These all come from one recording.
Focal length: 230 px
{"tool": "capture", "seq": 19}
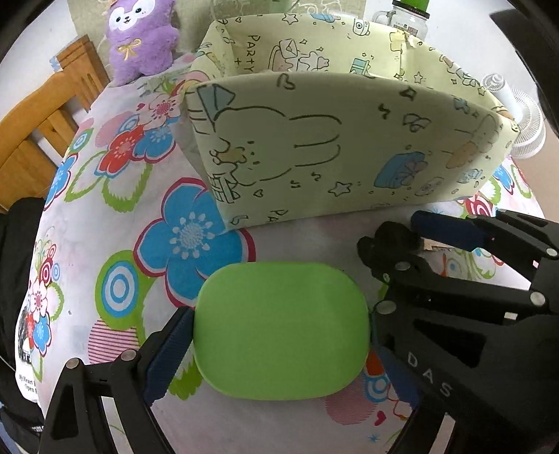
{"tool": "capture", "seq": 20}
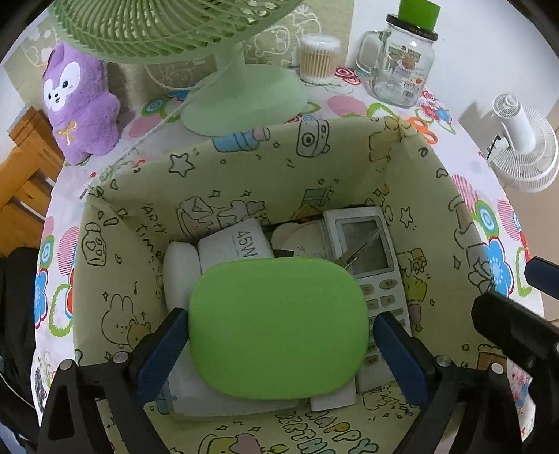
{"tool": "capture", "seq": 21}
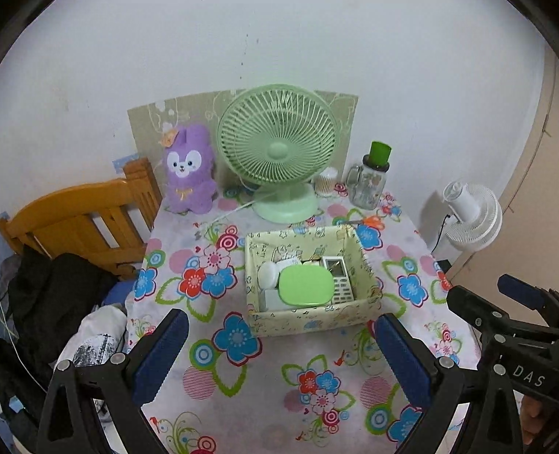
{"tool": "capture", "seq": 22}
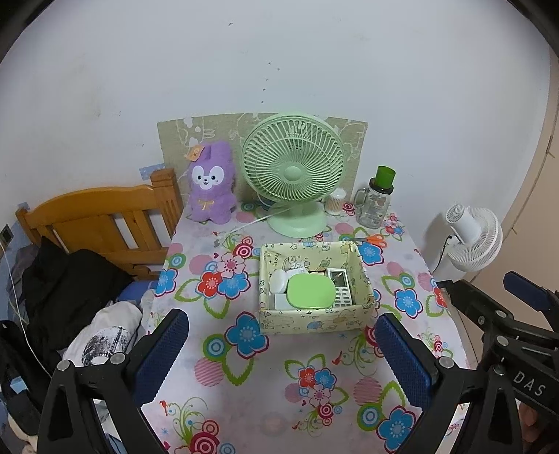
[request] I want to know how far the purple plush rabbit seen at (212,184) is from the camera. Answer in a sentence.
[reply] The purple plush rabbit seen at (212,184) sits about 568 mm away.
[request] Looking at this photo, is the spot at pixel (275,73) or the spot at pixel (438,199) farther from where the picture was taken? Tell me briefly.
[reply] The spot at pixel (438,199), by depth.
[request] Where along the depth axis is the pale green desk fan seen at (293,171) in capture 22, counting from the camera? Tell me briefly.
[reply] About 424 mm.
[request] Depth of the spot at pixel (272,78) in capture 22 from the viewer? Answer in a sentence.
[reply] That's 482 mm.
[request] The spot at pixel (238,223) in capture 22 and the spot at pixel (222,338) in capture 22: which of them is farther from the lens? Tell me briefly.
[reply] Farther: the spot at pixel (238,223) in capture 22
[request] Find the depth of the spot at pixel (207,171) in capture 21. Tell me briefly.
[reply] 517 mm from the camera.
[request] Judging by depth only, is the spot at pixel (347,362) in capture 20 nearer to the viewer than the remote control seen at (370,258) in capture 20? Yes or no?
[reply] yes
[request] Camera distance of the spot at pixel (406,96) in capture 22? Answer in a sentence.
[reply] It's 507 mm away.
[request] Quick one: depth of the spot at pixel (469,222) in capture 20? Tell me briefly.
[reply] Maybe 78 mm.
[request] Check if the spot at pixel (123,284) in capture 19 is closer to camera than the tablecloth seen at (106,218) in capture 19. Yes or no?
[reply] yes
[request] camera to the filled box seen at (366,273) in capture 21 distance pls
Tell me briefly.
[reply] Looks like 338 mm.
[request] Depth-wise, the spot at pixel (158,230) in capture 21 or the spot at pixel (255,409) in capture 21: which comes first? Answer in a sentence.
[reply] It looks like the spot at pixel (255,409) in capture 21 is nearer.
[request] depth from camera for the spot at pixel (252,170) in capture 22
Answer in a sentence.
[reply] Its depth is about 450 mm.
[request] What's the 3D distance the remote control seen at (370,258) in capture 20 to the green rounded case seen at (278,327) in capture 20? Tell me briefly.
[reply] roughly 74 mm
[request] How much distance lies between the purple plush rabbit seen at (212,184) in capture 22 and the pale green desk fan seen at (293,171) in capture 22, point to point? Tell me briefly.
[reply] Approximately 247 mm.
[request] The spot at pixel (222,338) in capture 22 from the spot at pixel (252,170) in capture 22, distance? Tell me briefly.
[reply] About 339 mm apart.
